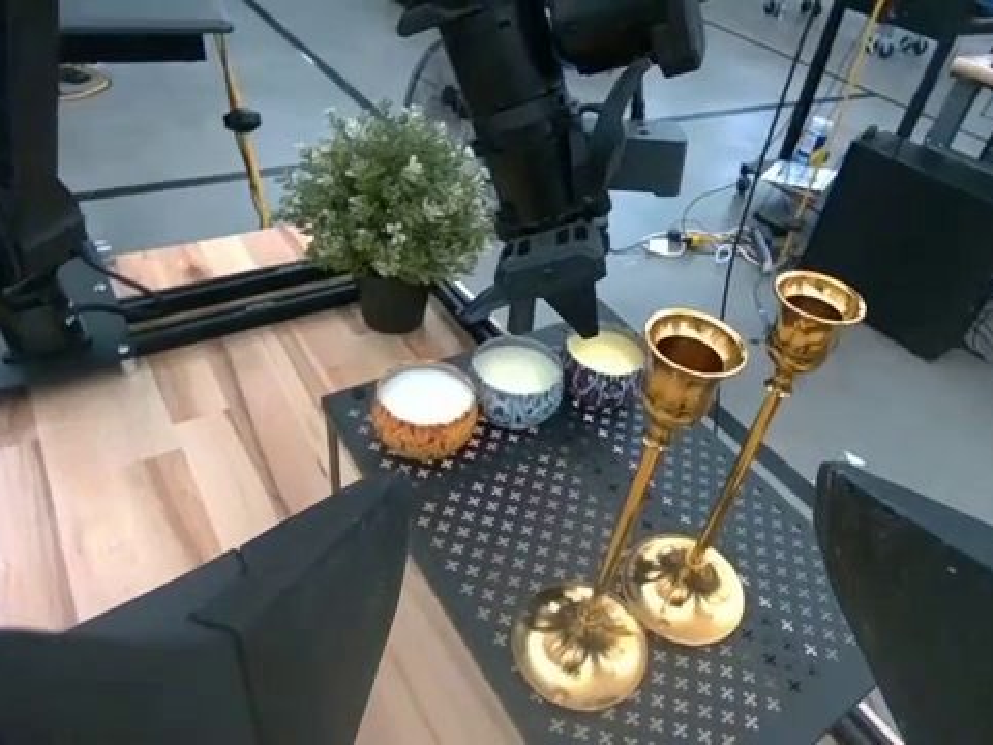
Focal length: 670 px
My fingers need to get to the shiny brass candlestick at pixel (576, 632). Left or right, up or down, forward or back, by how much each? A rough figure will do.
1mm to the left, 172mm down and 161mm forward

